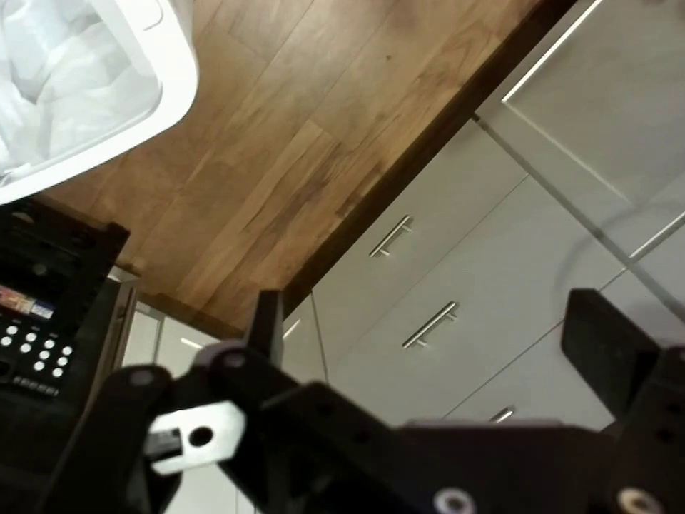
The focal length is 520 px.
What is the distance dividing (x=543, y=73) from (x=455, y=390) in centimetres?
64.9

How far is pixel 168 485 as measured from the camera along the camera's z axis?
0.356 feet

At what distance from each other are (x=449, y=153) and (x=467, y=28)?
11.42 inches

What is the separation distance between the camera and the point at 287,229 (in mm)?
1376

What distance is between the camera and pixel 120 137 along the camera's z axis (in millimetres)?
632

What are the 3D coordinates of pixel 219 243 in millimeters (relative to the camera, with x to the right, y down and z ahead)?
(-323, -37, 1363)

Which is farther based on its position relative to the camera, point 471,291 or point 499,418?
point 471,291

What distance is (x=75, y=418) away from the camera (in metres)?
0.944

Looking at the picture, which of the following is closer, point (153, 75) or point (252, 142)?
point (153, 75)

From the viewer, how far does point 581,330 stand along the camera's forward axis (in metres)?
0.151

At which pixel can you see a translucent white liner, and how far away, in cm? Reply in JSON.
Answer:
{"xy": [61, 78], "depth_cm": 72.4}

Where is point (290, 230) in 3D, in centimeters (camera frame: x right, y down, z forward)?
(-13.8, -6.9, 138.0)

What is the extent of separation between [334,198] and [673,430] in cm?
128.0

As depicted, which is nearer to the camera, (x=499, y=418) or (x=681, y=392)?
(x=681, y=392)

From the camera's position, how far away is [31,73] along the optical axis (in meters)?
0.733

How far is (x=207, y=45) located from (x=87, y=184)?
1.437ft

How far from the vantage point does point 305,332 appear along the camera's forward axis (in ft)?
4.231

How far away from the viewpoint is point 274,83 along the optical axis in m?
1.179
